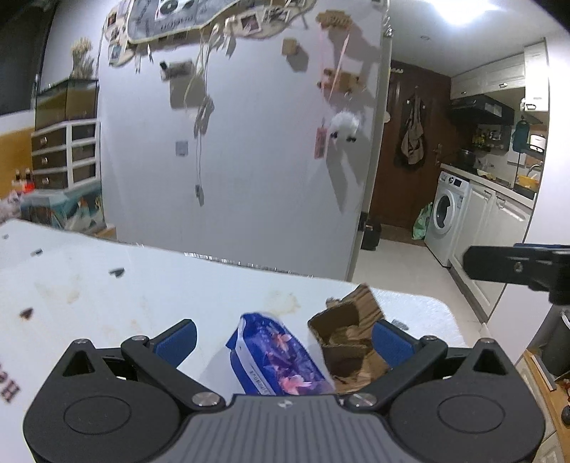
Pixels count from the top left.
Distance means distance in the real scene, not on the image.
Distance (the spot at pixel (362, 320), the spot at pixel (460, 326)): 1.615 metres
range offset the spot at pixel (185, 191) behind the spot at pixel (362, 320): 0.669 metres
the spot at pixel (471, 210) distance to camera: 1.723 metres
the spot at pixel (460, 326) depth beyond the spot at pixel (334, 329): 1.171 metres
